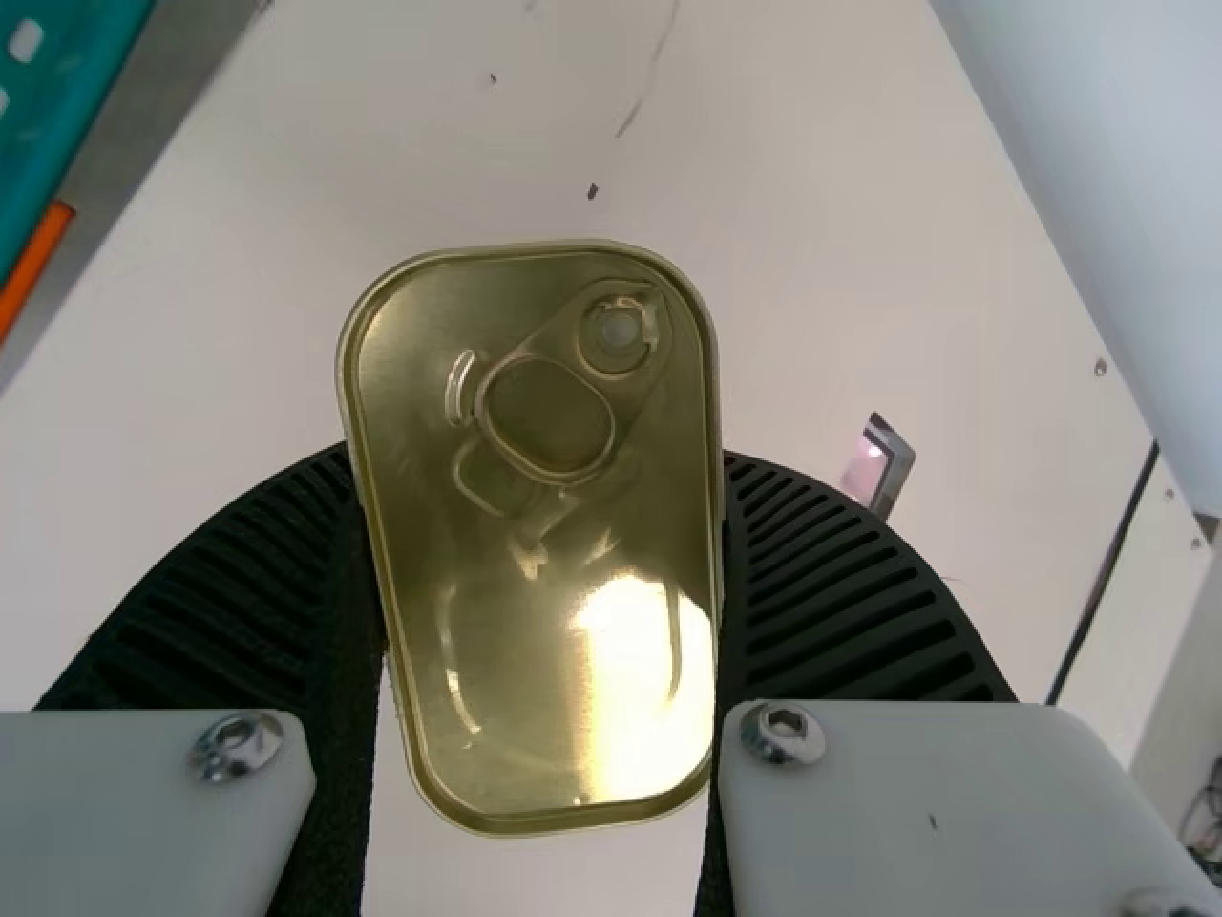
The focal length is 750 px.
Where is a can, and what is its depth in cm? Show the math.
Pixel: (527, 386)
Edge pixels: (518, 247), (560, 830)
Size in pixels = sqrt((560 - 518)**2 + (830 - 247)**2) = 585 px
Actual size ~ 9.0 cm
Distance from the camera = focal length * actual size / size in pixels = 750 * 9.0 / 585 = 11.5 cm
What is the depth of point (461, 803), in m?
0.116
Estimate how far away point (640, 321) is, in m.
0.109
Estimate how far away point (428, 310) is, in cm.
10.7
